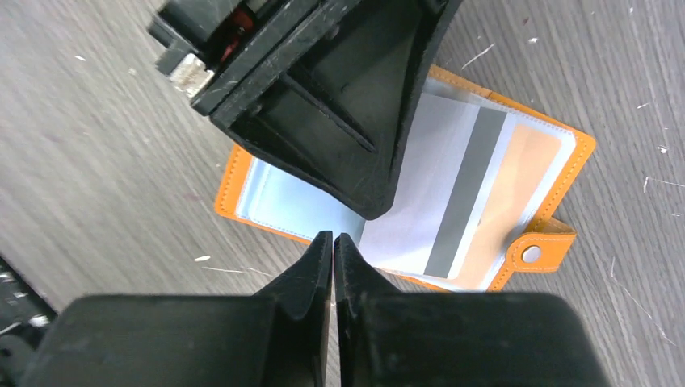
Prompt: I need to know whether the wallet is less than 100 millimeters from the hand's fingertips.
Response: Yes.

